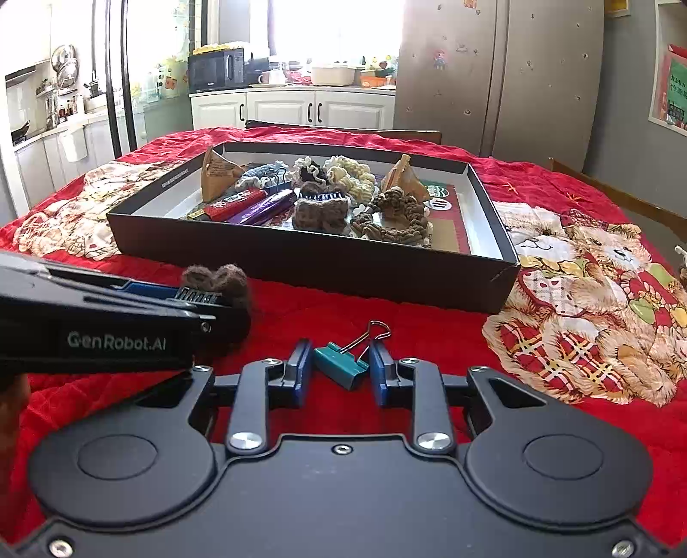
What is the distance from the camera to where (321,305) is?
7.89 inches

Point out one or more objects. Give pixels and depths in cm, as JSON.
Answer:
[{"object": "teal binder clip", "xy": [341, 365], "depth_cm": 14.3}]

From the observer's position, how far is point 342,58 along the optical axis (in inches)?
70.16

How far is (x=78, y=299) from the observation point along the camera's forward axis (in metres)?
0.065

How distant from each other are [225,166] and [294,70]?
6.269 feet

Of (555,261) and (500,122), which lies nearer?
(555,261)

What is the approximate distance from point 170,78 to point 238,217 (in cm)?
219.4

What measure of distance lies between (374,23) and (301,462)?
231.3 centimetres

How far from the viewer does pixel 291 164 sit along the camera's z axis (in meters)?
0.387

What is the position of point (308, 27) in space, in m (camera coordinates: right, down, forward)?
(-0.232, -1.705, 1.768)

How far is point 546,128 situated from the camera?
106.6 cm

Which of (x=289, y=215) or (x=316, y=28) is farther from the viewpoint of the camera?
(x=316, y=28)

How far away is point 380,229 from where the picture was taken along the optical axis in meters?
0.233

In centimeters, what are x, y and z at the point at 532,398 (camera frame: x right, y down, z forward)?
(4.9, 3.3, 6.7)

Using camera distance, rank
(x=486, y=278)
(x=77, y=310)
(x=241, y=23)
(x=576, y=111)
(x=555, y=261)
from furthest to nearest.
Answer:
1. (x=241, y=23)
2. (x=576, y=111)
3. (x=555, y=261)
4. (x=486, y=278)
5. (x=77, y=310)

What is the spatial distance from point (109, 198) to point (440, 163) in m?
0.442

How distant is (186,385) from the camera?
7.5 centimetres

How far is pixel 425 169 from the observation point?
359mm
